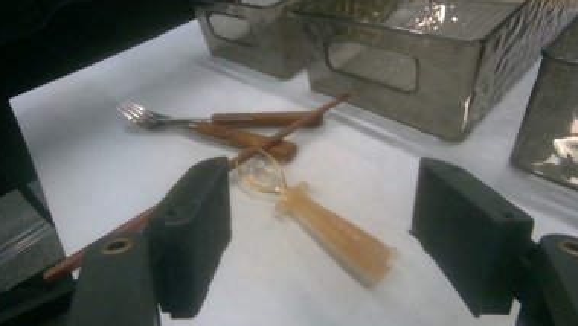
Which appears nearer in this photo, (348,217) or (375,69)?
(348,217)

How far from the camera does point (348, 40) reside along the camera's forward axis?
245mm

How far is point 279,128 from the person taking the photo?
286mm

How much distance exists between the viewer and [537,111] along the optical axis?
176 mm

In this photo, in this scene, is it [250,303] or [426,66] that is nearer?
[250,303]

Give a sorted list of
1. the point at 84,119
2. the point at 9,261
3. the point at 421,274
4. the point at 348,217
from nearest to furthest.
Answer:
1. the point at 421,274
2. the point at 348,217
3. the point at 84,119
4. the point at 9,261

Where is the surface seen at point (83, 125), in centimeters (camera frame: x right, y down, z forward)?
(-22.4, -4.1, 36.0)

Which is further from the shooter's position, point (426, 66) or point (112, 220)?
point (112, 220)

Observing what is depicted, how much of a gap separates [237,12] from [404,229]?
26.0 cm

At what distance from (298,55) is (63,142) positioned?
25.8 centimetres

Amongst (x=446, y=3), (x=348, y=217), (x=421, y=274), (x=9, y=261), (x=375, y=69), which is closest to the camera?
(x=421, y=274)

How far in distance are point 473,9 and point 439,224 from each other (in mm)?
386

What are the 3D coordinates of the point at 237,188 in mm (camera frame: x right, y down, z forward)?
(-38, 18, 245)

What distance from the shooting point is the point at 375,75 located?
315mm

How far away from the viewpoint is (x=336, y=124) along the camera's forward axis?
0.276 m

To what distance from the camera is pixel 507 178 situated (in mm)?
204

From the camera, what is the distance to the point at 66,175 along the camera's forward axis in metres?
0.299

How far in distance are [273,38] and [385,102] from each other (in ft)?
0.418

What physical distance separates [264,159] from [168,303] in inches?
7.64

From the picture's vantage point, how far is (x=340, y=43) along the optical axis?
0.259 meters

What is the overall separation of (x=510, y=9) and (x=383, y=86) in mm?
236

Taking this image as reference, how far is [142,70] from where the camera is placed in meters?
0.436

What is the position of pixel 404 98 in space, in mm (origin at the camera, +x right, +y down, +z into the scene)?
(84, -47, 239)
